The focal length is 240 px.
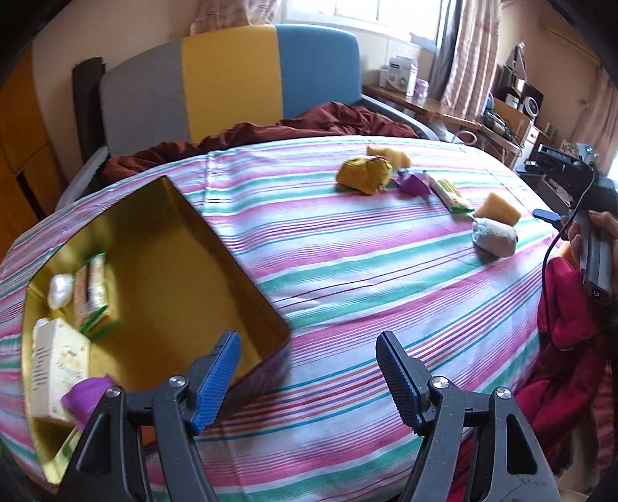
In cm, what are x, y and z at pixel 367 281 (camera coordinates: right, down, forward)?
(5.9, 1.1, 22.7)

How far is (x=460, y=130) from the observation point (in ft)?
2.98

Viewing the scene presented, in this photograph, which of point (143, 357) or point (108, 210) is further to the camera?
point (108, 210)

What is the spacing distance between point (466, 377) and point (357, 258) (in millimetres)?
165

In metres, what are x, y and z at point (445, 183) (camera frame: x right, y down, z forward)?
(0.238, -0.151, 0.341)

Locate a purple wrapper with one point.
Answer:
(87, 398)

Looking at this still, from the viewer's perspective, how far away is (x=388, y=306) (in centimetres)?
21.0

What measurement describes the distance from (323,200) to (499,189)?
0.47 meters

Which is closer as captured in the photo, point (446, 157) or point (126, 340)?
point (126, 340)

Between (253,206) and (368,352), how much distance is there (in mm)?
221

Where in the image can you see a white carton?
(58,359)

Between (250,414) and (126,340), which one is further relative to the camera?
(126,340)

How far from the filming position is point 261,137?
42.5 centimetres

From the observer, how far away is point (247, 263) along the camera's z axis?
0.24 meters

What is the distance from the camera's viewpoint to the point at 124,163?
1.315 ft

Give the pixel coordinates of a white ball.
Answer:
(60, 290)

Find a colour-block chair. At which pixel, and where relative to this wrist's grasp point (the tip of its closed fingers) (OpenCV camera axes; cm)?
(232, 81), offset (-28.1, -74.4, 51.9)

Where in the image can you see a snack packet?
[93, 294]

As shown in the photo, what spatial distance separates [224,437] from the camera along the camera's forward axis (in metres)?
0.14

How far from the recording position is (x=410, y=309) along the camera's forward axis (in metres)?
0.21

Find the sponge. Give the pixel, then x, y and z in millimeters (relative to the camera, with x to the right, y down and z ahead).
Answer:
(498, 209), at (282, -91, 257)

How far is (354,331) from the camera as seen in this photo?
19.4 centimetres

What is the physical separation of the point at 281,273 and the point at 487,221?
283 millimetres
